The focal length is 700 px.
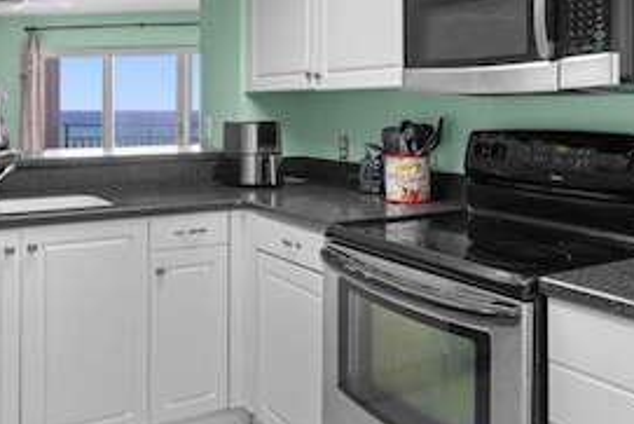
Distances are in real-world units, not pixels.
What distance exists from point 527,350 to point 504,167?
83 centimetres

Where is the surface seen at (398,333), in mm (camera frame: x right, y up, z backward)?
(210, -302, -1872)

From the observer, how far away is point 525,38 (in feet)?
5.78

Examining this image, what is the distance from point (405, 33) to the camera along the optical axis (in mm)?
2200

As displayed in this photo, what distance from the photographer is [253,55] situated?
3.24m

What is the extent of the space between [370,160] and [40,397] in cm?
146

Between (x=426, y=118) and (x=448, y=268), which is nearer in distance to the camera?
(x=448, y=268)

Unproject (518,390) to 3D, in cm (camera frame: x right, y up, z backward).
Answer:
(42, -36, -153)

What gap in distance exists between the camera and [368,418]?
6.54 ft

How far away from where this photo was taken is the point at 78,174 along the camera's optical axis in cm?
300

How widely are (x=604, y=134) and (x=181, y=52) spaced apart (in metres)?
7.03

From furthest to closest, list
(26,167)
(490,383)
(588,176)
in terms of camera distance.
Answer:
(26,167)
(588,176)
(490,383)

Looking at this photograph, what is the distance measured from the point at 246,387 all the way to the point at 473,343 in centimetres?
136

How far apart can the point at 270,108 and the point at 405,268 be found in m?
1.90

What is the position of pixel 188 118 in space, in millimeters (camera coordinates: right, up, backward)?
(-1596, 1182, -8534)

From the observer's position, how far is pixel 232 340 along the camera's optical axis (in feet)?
9.08

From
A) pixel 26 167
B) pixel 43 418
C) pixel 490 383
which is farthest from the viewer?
pixel 26 167

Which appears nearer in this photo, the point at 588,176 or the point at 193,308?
the point at 588,176

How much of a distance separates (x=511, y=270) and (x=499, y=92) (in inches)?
21.5

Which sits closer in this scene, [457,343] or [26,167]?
[457,343]

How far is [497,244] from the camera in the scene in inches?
72.8

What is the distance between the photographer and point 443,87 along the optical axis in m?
2.05

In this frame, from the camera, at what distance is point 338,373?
2126mm
